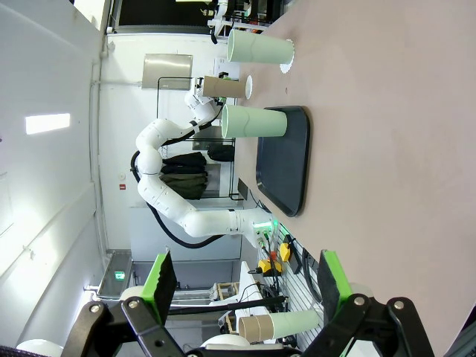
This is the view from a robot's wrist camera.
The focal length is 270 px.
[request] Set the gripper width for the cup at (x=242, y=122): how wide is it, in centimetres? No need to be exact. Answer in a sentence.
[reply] The cup at (x=242, y=122) has a width of 7cm.
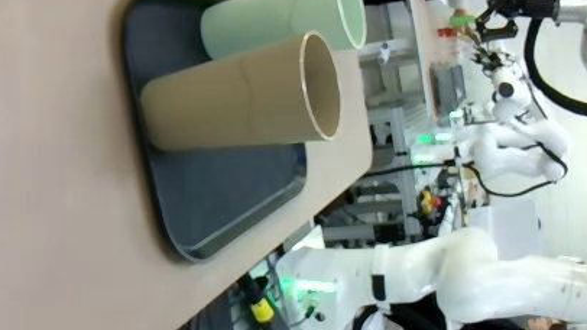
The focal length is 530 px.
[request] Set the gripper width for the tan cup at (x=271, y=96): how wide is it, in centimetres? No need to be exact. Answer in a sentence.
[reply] The tan cup at (x=271, y=96) has a width of 7cm.
